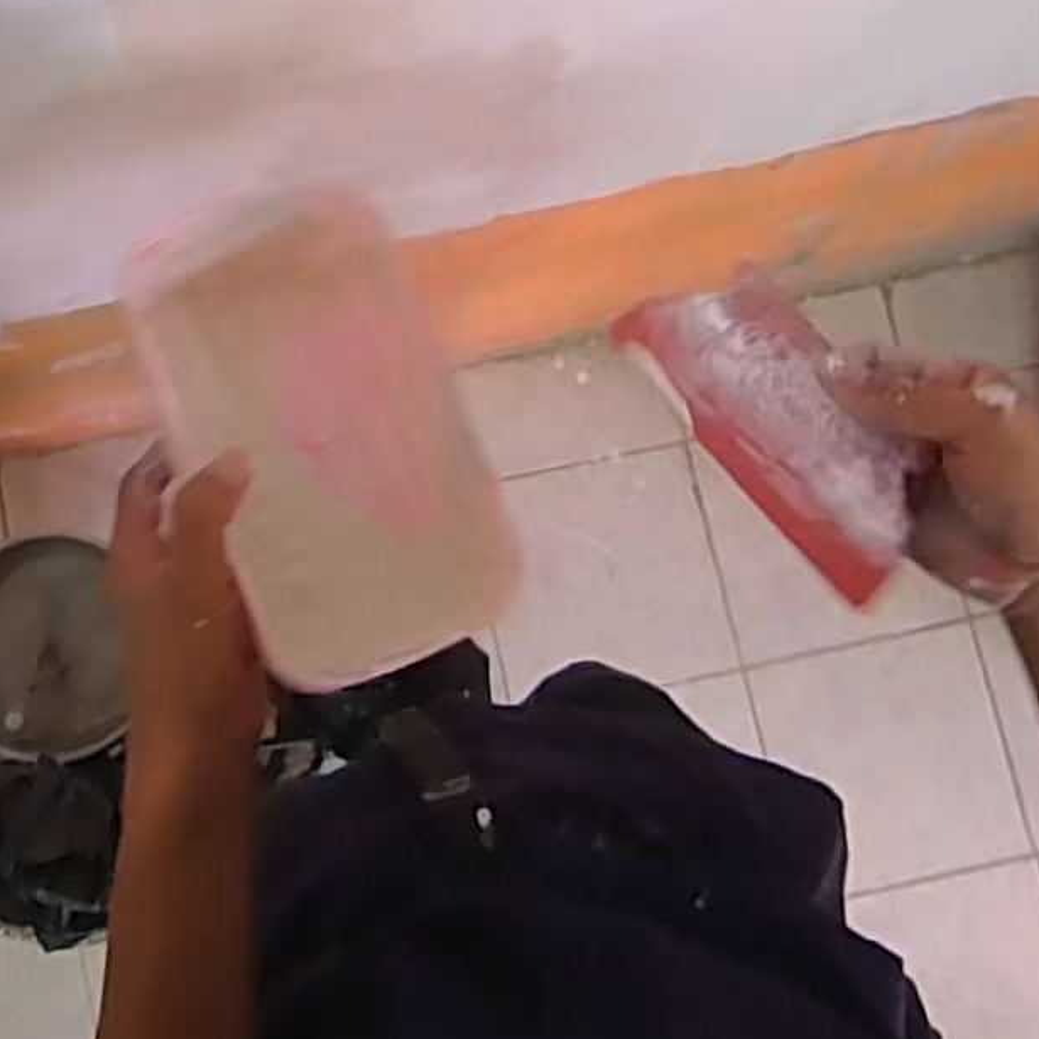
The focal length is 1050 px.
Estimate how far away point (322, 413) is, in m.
0.434
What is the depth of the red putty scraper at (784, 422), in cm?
37.4
